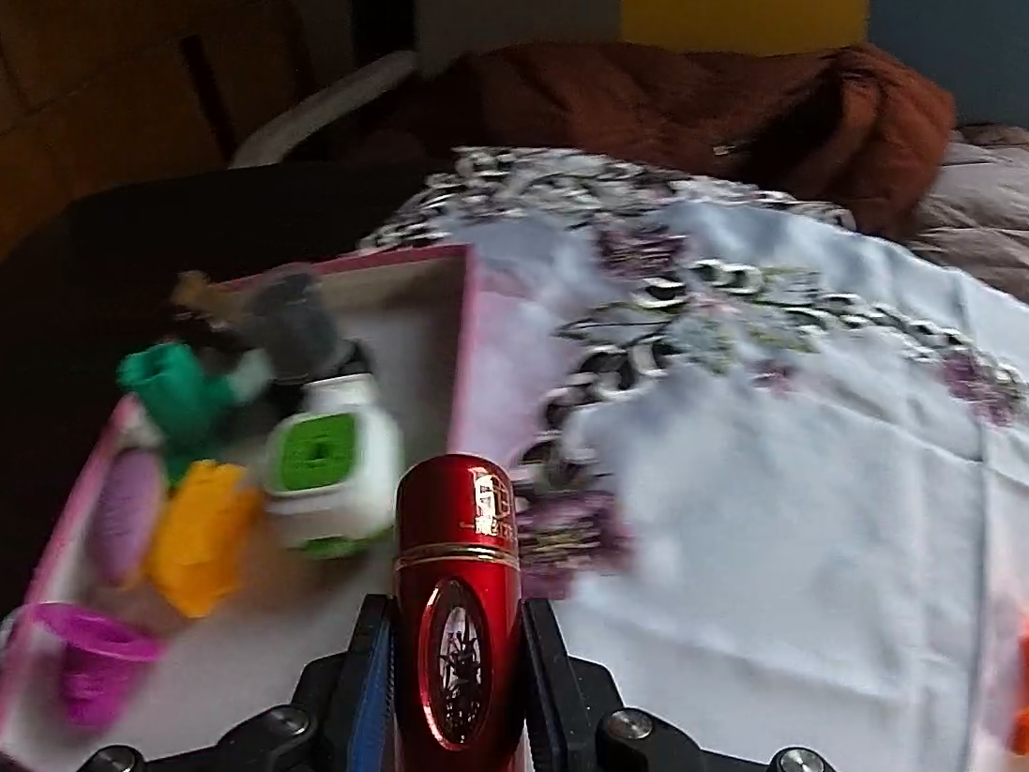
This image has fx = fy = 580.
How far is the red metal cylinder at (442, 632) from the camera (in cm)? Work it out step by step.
Physical size ≈ 2.3 cm
Opposite edges: (395, 633), (520, 632)
Size in the image = √((520 - 395)² + (633 - 632)²) = 125 px
Depth = focal length × physical size / size in the image = 580 × 2.3 / 125 = 10.7 cm
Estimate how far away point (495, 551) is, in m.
0.107
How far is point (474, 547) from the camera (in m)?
0.106
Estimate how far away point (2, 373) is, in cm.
39.8
